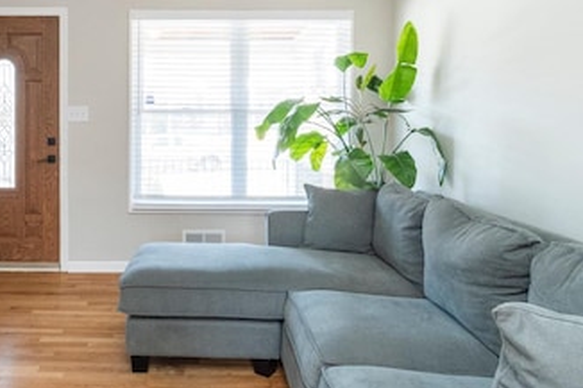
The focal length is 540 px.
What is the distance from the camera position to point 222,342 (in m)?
2.59

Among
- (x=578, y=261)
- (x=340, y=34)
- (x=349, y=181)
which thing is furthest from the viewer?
(x=340, y=34)

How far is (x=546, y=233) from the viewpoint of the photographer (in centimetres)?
233

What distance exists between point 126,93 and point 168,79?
0.36 m

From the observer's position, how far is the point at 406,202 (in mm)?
2916

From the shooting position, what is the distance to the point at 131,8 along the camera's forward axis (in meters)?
3.91

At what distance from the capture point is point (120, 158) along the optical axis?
4.03 metres

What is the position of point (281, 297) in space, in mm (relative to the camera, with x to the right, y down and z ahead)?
(-68, 481, 2609)

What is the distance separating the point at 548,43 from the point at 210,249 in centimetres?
185

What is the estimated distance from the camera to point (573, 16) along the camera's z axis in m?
2.36

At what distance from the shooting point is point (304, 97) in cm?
426

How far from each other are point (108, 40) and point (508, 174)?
9.40 ft

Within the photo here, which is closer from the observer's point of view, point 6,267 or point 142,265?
point 142,265

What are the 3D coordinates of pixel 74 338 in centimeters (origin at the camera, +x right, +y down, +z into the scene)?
(-121, 80, 286)

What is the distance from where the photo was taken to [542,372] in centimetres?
113

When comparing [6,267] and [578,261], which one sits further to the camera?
[6,267]

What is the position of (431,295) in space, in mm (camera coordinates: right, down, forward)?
(563, 422, 2485)

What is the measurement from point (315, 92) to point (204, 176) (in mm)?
1095

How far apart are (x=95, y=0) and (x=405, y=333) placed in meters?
3.29

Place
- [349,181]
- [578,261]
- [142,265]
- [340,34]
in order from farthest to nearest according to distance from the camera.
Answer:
[340,34], [349,181], [142,265], [578,261]

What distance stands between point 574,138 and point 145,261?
1948mm

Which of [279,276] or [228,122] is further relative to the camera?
[228,122]

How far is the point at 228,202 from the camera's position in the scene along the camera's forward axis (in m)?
4.22
